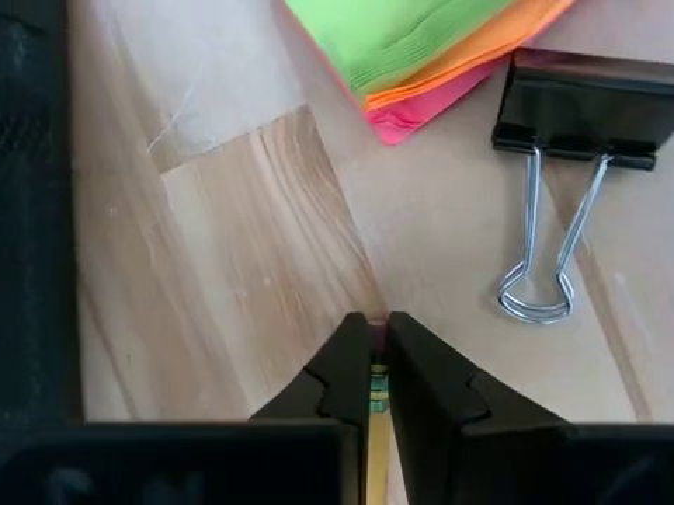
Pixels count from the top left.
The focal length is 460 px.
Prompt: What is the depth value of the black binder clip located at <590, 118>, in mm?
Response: 78 mm from the camera.

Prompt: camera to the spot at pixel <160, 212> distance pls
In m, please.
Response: About 0.099 m.

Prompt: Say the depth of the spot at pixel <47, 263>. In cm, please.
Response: Estimated at 10.1 cm.

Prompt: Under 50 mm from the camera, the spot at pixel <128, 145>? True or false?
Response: false

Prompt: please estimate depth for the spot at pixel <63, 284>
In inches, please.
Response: 4.1 in, roughly.

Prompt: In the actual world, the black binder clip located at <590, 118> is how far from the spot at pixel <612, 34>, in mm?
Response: Just about 17 mm.

